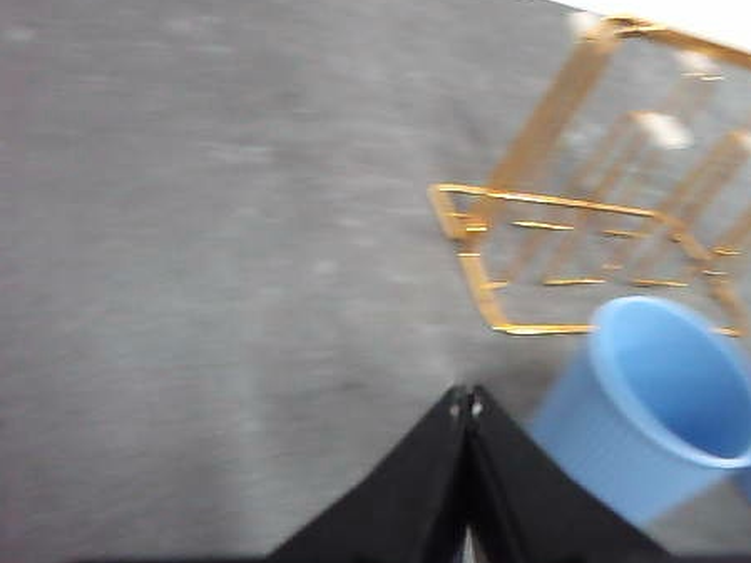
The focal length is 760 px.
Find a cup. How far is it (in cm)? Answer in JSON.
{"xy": [684, 408], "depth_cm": 34.6}
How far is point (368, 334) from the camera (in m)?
0.391
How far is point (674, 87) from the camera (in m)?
0.845
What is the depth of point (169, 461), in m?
0.298
